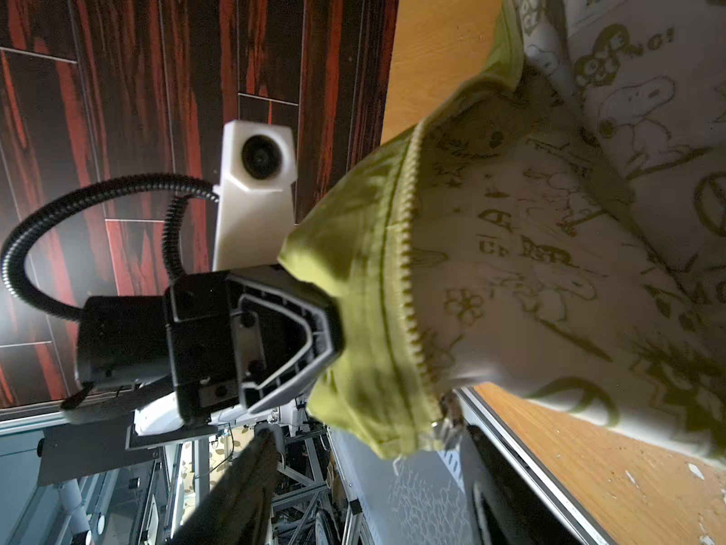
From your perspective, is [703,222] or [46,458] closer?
[703,222]

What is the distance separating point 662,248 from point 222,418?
26.4cm

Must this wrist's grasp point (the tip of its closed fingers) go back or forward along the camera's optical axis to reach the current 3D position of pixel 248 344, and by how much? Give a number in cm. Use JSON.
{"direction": "forward", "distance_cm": 4.8}

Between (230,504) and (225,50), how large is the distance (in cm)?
64.7

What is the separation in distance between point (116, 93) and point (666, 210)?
2.286 ft

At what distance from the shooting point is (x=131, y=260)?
0.583m

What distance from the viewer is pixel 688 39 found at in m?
0.163

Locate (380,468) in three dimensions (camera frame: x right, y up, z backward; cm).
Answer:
(3.7, -38.5, -64.1)

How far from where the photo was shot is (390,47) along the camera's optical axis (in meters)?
0.627

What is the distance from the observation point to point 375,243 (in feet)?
0.334

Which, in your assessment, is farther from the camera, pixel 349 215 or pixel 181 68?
pixel 181 68

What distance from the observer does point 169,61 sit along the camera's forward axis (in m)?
0.500

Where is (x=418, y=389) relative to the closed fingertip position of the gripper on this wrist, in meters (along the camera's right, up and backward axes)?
(0.018, 0.016, 0.002)

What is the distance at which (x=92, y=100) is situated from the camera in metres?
0.480

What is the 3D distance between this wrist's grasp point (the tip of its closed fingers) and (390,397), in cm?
1.6

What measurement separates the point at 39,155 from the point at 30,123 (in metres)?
0.043

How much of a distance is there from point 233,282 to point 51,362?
0.726 meters

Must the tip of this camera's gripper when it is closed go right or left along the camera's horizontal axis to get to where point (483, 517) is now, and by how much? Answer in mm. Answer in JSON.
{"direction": "right", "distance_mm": 32}

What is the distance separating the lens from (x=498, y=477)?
0.070m

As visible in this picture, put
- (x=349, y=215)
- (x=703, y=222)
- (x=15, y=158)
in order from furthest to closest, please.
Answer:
(x=15, y=158) → (x=703, y=222) → (x=349, y=215)

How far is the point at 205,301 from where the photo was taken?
0.147 metres

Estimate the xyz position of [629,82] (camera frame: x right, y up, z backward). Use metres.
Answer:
(0.164, 0.109, -0.184)

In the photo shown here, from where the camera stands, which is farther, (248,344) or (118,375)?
(118,375)

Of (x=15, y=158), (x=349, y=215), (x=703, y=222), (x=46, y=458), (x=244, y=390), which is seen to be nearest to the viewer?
(x=349, y=215)

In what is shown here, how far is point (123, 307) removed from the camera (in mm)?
186

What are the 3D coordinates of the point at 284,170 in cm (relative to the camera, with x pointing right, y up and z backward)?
(-4.3, 5.2, -16.6)

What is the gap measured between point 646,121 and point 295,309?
22.6cm
